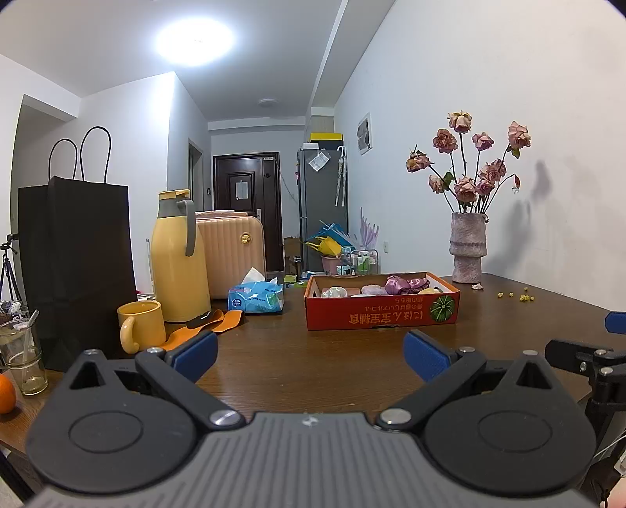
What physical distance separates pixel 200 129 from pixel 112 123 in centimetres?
165.6

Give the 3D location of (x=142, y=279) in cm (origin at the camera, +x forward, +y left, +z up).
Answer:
(273.8, 180.1, -20.4)

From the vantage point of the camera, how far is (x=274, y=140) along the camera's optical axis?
479.4 centimetres

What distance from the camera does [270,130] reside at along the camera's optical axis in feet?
15.573

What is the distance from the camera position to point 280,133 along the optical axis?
4.778 m

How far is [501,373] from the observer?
7.9 cm

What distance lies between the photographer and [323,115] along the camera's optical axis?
379.2 centimetres

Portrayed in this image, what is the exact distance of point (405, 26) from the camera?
1.378 metres

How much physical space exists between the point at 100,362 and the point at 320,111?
4.288 metres

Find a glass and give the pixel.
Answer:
(24, 354)

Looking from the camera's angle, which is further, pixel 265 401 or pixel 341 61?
pixel 341 61

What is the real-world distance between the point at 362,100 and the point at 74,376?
2.915 meters

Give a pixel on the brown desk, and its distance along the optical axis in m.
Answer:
(313, 364), 0.444 m

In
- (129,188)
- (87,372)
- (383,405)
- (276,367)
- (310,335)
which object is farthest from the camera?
(129,188)

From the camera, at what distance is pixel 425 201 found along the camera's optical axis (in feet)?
5.182

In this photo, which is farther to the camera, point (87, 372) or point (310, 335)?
point (310, 335)

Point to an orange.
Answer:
[6, 393]

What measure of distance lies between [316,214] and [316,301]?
9.441 ft

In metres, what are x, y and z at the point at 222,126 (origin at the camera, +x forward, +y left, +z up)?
(4.410, 1.506, 2.279)

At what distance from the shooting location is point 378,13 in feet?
5.172
